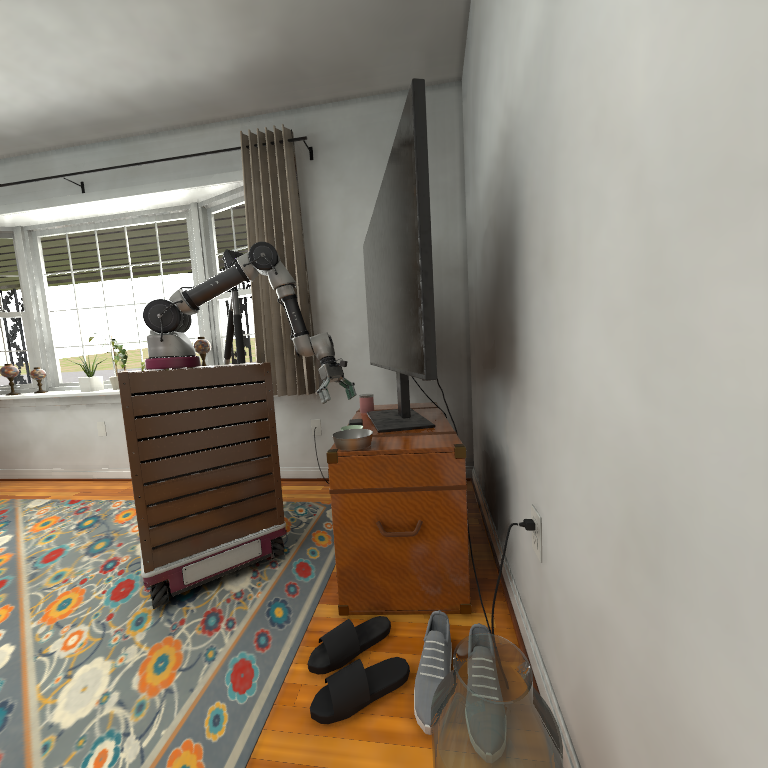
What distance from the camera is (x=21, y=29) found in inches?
60.41

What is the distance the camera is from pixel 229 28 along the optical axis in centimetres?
158.5

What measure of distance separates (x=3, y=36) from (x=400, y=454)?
2.642 meters

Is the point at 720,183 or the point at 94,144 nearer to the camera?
the point at 720,183

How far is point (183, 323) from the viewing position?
1259 mm

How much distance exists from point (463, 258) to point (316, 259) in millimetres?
948

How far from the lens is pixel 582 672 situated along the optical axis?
0.600 meters

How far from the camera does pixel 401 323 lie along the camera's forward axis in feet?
3.607

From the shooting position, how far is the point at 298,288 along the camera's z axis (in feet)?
6.774

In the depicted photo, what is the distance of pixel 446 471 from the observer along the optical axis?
1.064 meters

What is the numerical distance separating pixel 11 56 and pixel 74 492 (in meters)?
2.542

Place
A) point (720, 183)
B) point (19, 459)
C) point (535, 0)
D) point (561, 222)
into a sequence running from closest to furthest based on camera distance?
1. point (720, 183)
2. point (561, 222)
3. point (535, 0)
4. point (19, 459)

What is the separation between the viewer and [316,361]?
2210 millimetres

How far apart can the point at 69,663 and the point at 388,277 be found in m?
1.593

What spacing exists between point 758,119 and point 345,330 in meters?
2.064

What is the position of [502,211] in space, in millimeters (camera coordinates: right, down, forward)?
(379, -552, 1072)

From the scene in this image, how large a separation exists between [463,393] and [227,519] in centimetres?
149.1

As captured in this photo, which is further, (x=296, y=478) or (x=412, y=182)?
(x=296, y=478)

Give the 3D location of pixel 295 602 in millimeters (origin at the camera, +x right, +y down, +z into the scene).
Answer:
(-317, 784, 1202)

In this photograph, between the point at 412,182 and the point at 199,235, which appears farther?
the point at 199,235

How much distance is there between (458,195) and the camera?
2.045 metres

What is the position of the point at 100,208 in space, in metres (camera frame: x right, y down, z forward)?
(-2.099, -1.300, 2.481)

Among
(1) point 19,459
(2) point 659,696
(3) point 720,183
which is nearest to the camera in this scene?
(3) point 720,183
